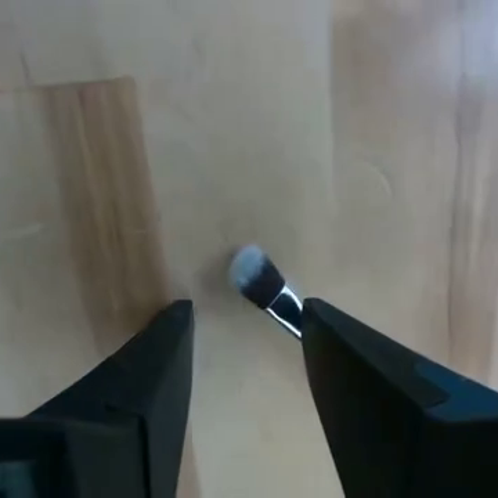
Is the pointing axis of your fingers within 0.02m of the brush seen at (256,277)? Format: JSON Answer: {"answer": true}
